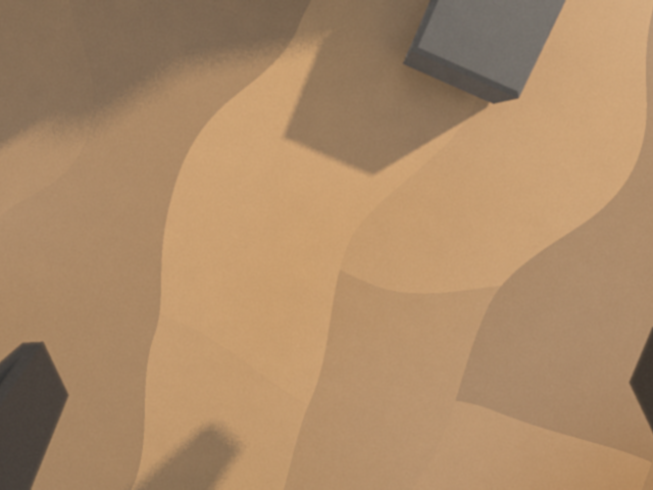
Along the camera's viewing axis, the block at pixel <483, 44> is 13 centimetres out.
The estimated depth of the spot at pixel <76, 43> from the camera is 16 centimetres.
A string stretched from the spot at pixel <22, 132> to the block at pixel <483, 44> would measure 13 centimetres.
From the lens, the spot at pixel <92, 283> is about 18 centimetres away.
